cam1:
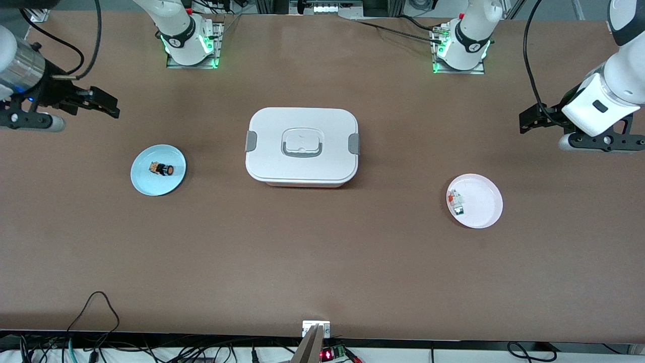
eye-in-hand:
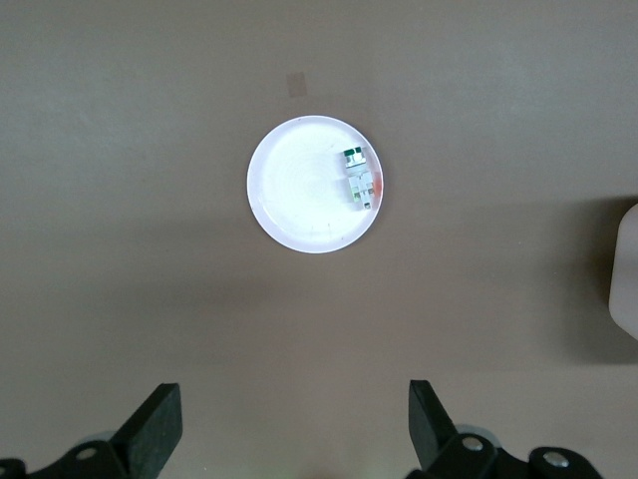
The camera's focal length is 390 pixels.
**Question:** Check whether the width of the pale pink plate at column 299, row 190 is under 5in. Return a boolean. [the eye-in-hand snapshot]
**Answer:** False

